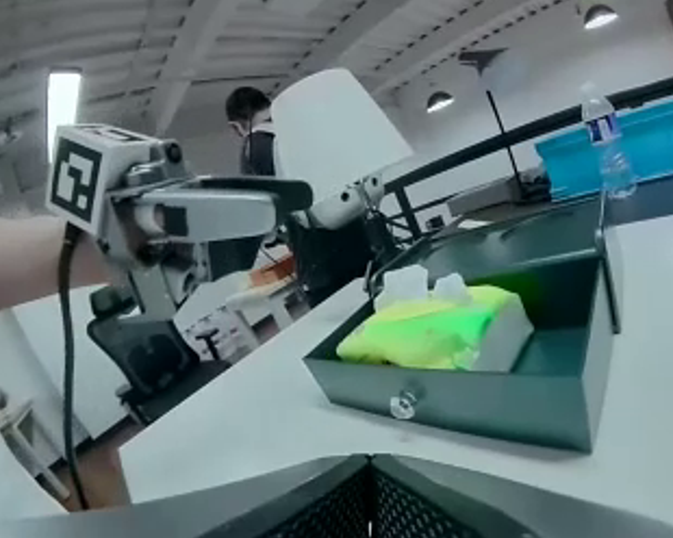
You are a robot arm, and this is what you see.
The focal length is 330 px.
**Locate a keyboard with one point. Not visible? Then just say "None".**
None

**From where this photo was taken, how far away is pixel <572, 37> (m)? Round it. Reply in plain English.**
Pixel <572, 37> sits 3.5 m from the camera.

